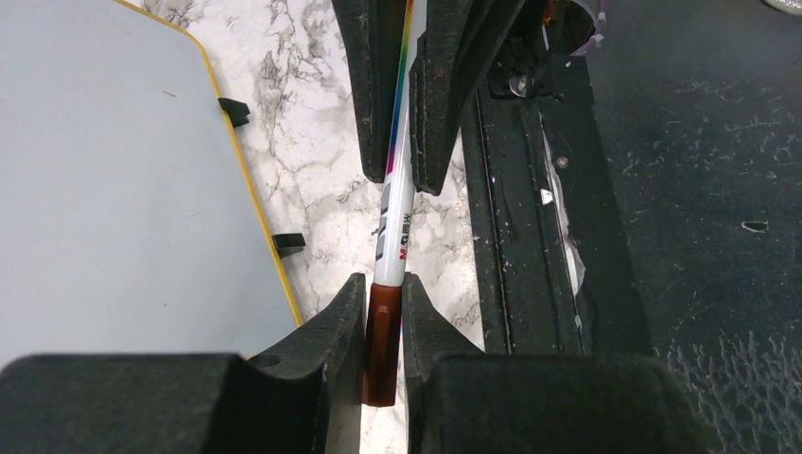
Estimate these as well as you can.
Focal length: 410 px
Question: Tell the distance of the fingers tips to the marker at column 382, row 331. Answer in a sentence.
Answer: It's 1.0 in.

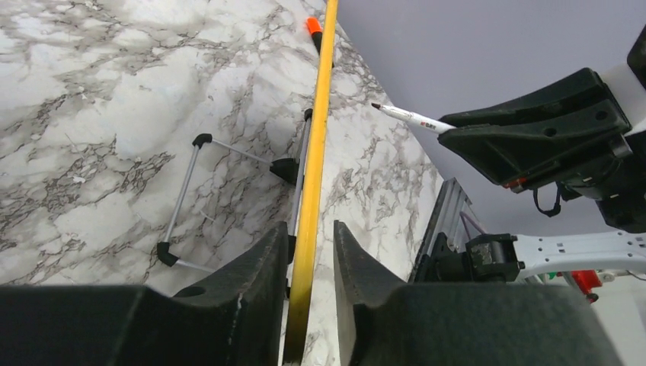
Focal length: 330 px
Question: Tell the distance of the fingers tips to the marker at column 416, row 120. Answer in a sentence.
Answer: It's 6.1 in.

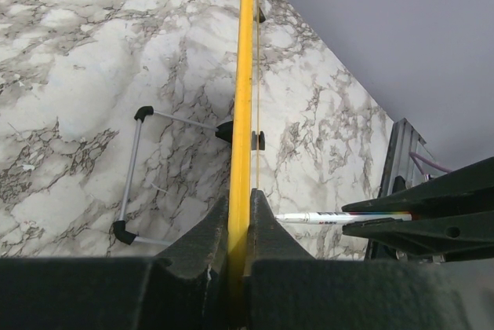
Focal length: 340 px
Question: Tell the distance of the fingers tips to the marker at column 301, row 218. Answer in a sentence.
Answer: It's 5.4 in.

